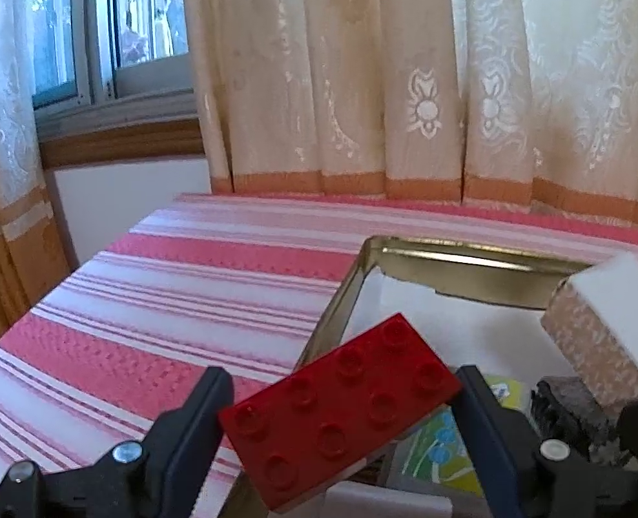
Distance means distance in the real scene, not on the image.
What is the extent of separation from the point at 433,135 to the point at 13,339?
48.5 centimetres

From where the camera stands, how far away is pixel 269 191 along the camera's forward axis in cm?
52.9

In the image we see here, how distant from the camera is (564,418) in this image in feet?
0.490

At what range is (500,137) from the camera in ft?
1.329

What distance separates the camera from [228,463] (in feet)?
0.599

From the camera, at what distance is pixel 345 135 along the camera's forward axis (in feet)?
1.516

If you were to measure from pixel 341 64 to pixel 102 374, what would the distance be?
391 millimetres

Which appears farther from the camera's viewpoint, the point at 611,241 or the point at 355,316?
the point at 611,241

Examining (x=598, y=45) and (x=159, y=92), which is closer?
(x=598, y=45)

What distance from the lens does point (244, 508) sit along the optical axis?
12.0 cm

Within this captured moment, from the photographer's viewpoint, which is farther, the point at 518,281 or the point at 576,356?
the point at 518,281

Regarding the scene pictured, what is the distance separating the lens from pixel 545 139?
0.409m

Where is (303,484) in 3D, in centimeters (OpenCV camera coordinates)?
(-0.4, 5.5, 8.5)

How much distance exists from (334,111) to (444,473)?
0.406 m

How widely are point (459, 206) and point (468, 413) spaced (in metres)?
0.409

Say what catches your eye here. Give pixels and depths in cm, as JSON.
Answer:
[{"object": "flowered card", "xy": [443, 450], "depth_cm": 14.8}, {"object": "gold-rimmed metal tin", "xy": [456, 259], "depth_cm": 27.3}, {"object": "red studded brick", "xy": [339, 418], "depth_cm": 9.5}, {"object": "red-and-white striped cloth", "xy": [197, 276], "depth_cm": 35.0}]

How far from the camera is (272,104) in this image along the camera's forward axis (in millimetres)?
456

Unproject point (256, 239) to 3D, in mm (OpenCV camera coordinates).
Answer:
(-65, -20, 409)
